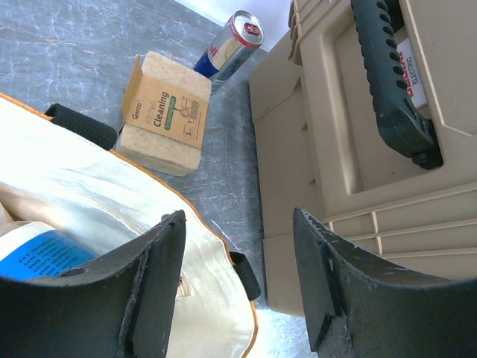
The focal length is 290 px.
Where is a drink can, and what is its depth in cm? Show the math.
Pixel: (241, 36)
Edge pixels: (203, 74), (257, 19)
Apparent size = sqrt((257 - 203)^2 + (74 - 19)^2) = 77 px
True size: about 10.8 cm
Distance = focal length * true size / apparent size = 290 * 10.8 / 77 = 40.7 cm
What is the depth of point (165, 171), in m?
0.39
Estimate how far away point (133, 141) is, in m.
0.34
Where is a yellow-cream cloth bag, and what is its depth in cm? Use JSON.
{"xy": [62, 182], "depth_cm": 17.8}
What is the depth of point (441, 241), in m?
0.18
